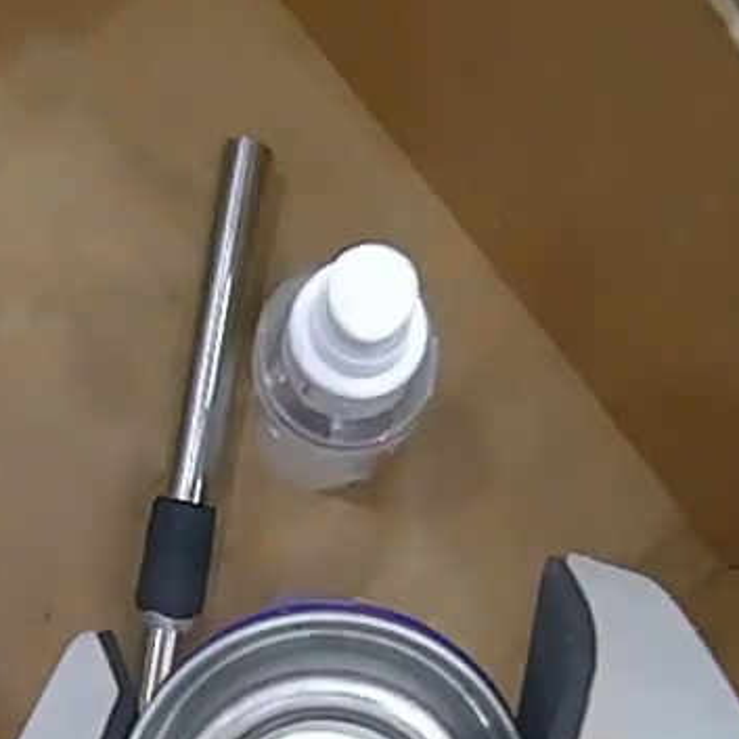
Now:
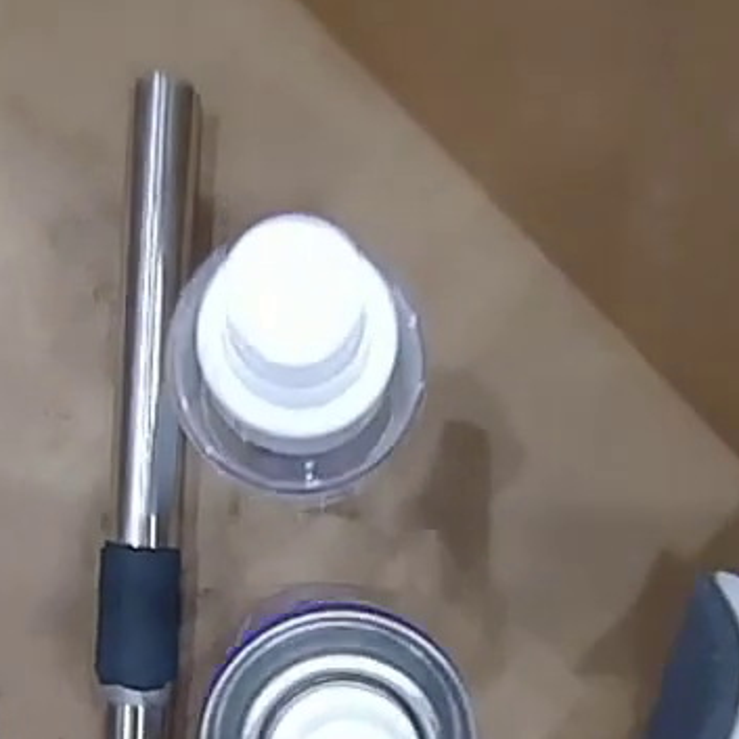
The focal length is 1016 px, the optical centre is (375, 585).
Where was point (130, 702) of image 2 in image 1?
[163, 626]
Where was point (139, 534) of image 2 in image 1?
[186, 492]
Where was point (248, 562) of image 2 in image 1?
[266, 529]
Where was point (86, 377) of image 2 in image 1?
[152, 365]
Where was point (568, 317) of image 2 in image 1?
[540, 362]
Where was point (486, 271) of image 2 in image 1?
[479, 319]
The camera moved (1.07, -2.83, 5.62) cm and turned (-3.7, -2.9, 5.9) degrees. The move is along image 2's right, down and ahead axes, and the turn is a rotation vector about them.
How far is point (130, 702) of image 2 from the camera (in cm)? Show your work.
Match in image 1: (163, 626)
Lens distortion: small
With the camera's turn undone = (163, 626) rotated by (3.7, 2.9, -5.9) degrees = (218, 579)
Parallax in y = 579 − 702 = -123 px
Pixels from centre = 579 − 585 = -6 px
Depth = (focal length × move down − pixels from centre × move ahead) / parallax = (1016 × (-2.83) − (-6) × 5.62) / (-123) = (-2875.28 − (-33.72)) / (-123) = -2841.56 / (-123) = 23.1 cm
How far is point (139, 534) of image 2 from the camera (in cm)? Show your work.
Match in image 1: (186, 492)
Lens distortion: small
With the camera's turn undone = (186, 492) rotated by (3.7, 2.9, -5.9) degrees = (226, 444)
Parallax in y = 444 − 534 = -90 px
Pixels from centre = 444 − 585 = -141 px
Depth = (focal length × move down − pixels from centre × move ahead) / parallax = (1016 × (-2.83) − (-141) × 5.62) / (-90) = (-2875.28 − (-792.42)) / (-90) = -2082.86 / (-90) = 23.1 cm
